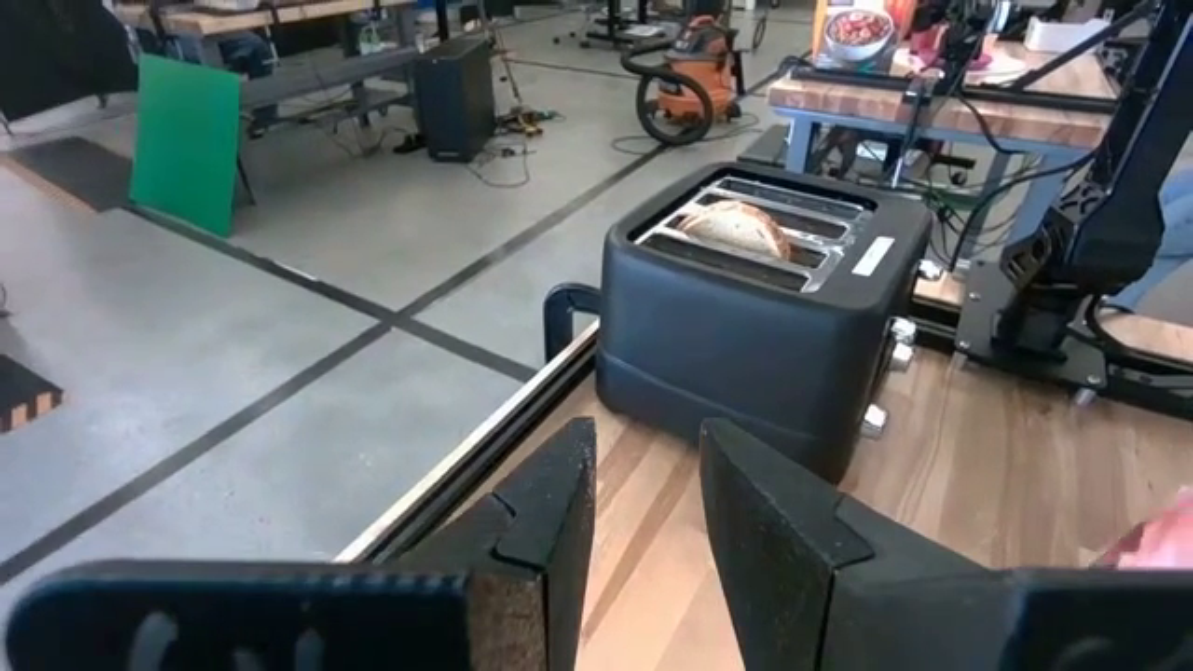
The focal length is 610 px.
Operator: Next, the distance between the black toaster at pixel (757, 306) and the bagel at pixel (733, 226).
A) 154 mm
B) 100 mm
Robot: B)
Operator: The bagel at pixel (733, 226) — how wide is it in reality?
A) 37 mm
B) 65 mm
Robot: A)
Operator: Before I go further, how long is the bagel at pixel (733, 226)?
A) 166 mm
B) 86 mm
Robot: B)
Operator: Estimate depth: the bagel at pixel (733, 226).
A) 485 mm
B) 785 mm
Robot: A)
